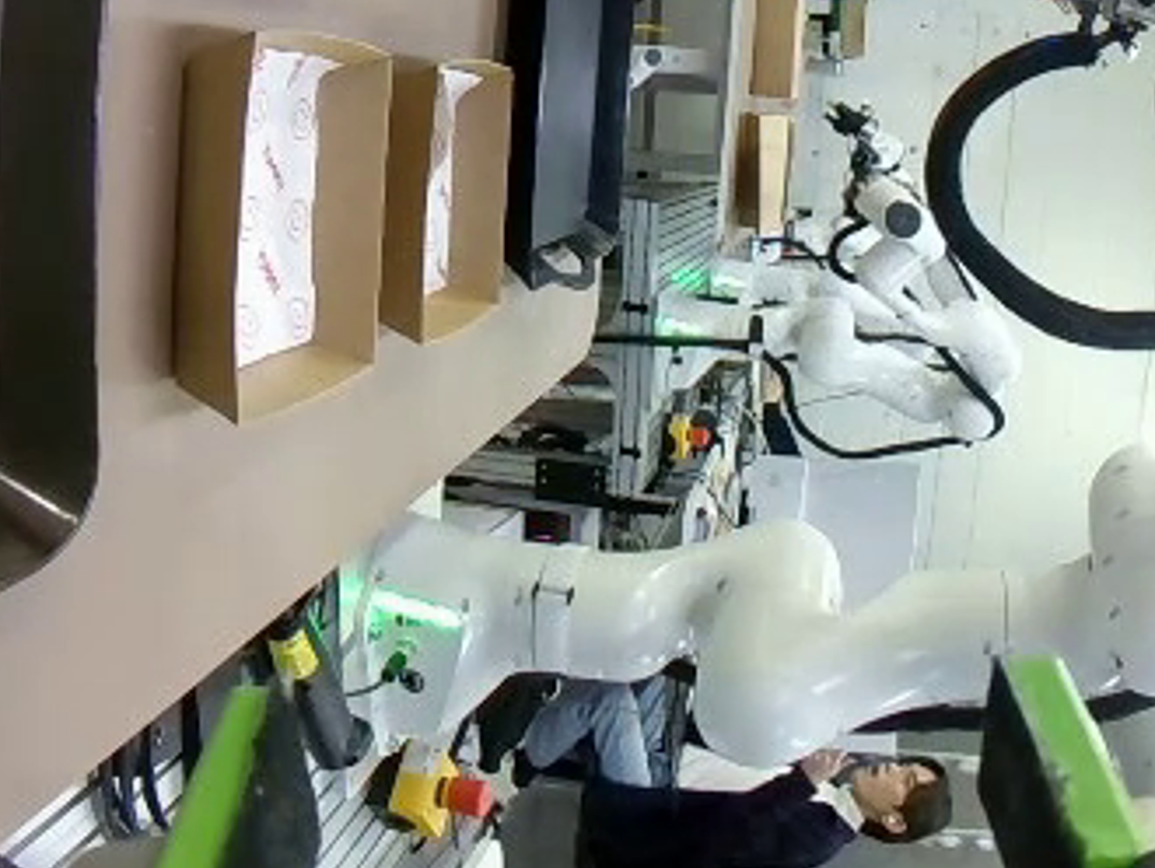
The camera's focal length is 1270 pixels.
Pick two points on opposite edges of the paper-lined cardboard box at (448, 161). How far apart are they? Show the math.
Real size ≈ 15.0 cm
Edge pixels: (438, 338), (454, 62)
Size in pixels = √((454 - 438)² + (338 - 62)²) = 276 px
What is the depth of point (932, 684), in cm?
94.0
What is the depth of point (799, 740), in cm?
96.5
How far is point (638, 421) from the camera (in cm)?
266.8
